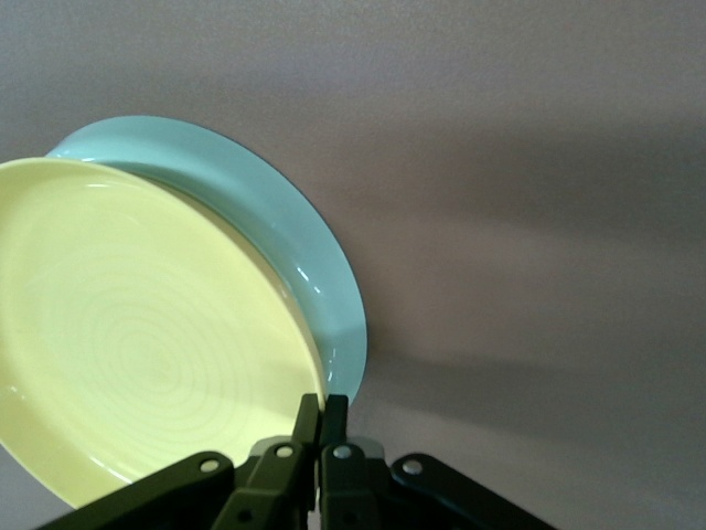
The yellow plate @ <134, 342> — depth?
a) 43 cm
b) 91 cm
c) 20 cm
d) 9 cm
Answer: c
Is the green plate @ <297, 253> farther from the camera than the point at <618, 55>, or is it the other way around?
a) the green plate @ <297, 253>
b) the point at <618, 55>
Answer: a
which of the point at <606, 504> and the point at <492, 235> does the camera see from farther away
a) the point at <606, 504>
b) the point at <492, 235>
Answer: a
Could you estimate how far the point at <71, 194> is from the camera?
a) 17 cm
b) 10 cm
Answer: a
